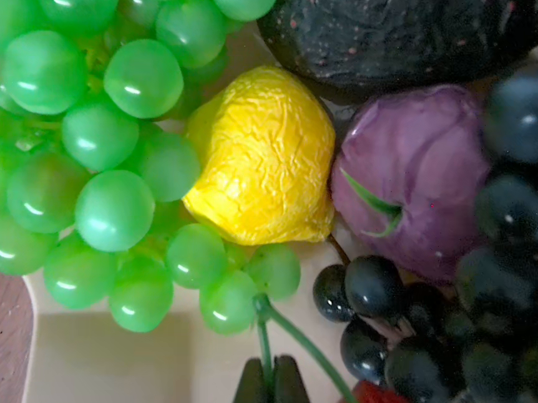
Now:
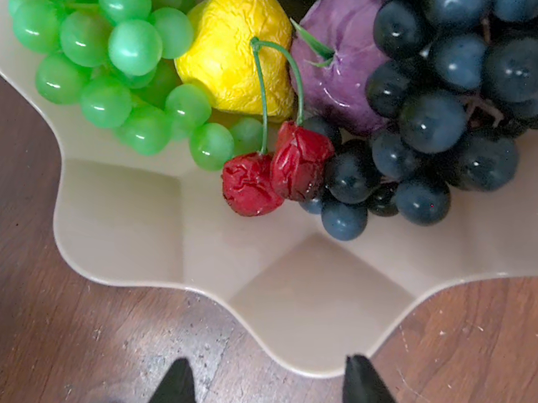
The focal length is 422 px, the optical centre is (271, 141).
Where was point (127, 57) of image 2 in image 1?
[100, 232]
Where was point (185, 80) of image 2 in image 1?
[190, 217]
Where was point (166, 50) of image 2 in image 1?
[161, 199]
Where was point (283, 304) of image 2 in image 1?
out of view
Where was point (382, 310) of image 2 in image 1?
out of view
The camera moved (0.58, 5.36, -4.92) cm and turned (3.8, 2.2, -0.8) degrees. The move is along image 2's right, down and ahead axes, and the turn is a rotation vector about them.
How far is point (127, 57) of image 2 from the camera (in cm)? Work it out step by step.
Match in image 1: (100, 232)
Lens distortion: small, but non-square pixels can throw off triangulation
Estimated depth ≈ 14.5 cm
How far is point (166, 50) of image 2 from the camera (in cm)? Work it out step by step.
Match in image 1: (161, 199)
Lens distortion: small, but non-square pixels can throw off triangulation
Estimated depth ≈ 16.1 cm
